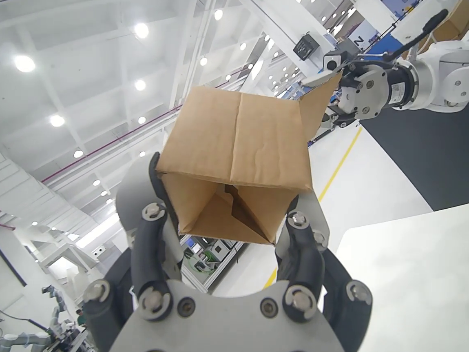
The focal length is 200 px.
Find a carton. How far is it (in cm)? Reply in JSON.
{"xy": [236, 144], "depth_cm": 11.5}
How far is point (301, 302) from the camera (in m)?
0.06
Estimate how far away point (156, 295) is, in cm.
6.3
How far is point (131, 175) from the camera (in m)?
0.10
